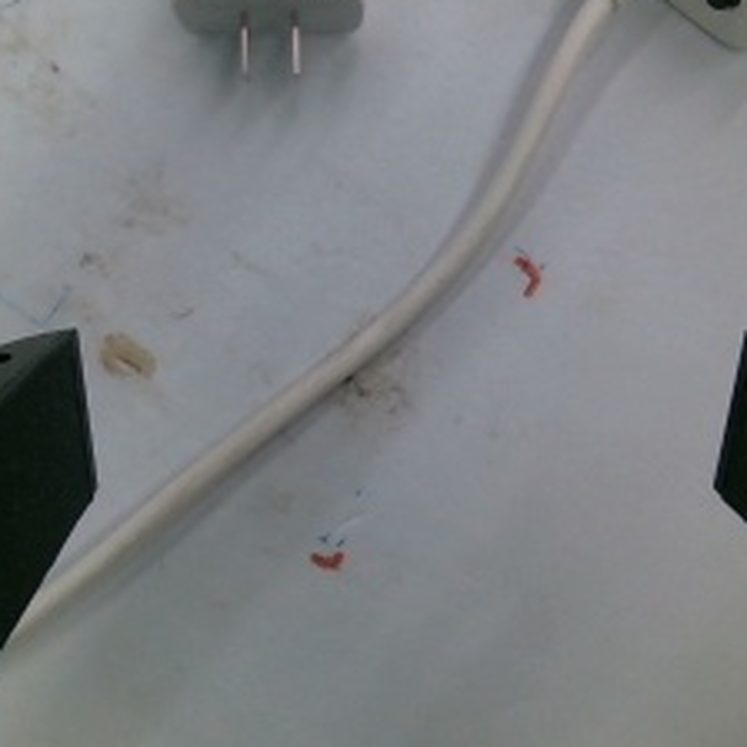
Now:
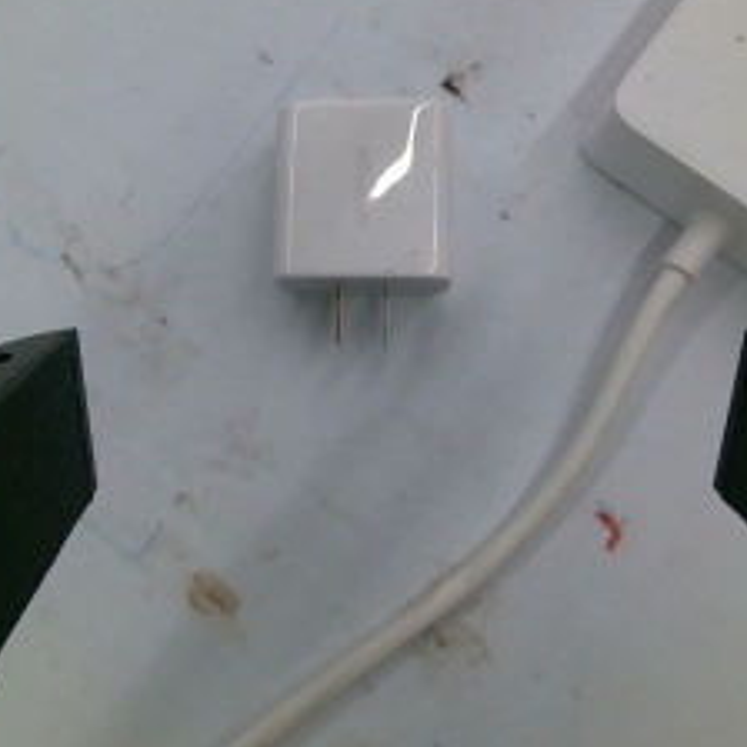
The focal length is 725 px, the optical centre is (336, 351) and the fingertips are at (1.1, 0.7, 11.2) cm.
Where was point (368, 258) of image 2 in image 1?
out of view
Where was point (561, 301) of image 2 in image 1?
[483, 40]
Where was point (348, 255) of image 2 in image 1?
out of view
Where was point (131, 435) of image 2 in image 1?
[29, 194]
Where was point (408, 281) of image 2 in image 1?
[318, 1]
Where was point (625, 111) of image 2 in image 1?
out of view
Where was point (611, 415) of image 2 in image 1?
[531, 154]
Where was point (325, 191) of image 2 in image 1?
out of view
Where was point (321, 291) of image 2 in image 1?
[226, 28]
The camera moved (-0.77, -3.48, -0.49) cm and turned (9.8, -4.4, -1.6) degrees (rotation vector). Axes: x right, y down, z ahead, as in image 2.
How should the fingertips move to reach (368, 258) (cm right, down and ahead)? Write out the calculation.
Match in image 1: out of view, so can't triangulate
Estimated depth ≈ 18.5 cm
Right of the camera = (x − centre x) × depth ÷ focal length = (368 − 336) × 18.5 ÷ 725 = 0.8 cm
Down from the camera = (y − centre y) × depth ÷ focal length = (258 − 351) × 18.5 ÷ 725 = -2.4 cm
Offset = (right, down, depth) − fingertips = (0.8, -2.4, 18.5) − (1.1, 0.7, 11.2) = (-0.3, -3.1, 7.3) cm
Between the fingers? no
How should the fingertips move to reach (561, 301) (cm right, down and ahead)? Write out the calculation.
Match in image 1: (483, 40)
Lens distortion: small
With the camera's turn undone = (483, 40) rotated by (-9.8, 4.4, 1.6) degrees = (539, 179)
Shift in y = 179 − 301 = -122 px
Pixels from centre = 179 − 351 = -172 px
Depth = (focal length × move down − pixels from centre × move ahead) ÷ shift = (725 × (-3.48) − (-172) × (-0.49)) ÷ (-122) = (-2523 − 84.28) ÷ (-122) = -2607.28 ÷ (-122) = 21.4 cm
Right of the camera = (x − centre x) × depth ÷ focal length = (561 − 336) × 21.4 ÷ 725 = 6.6 cm
Down from the camera = (y − centre y) × depth ÷ focal length = (301 − 351) × 21.4 ÷ 725 = -1.5 cm
Offset = (right, down, depth) − fingertips = (6.6, -1.5, 21.4) − (1.1, 0.7, 11.2) = (5.5, -2.2, 10.2) cm
Between the fingers? no
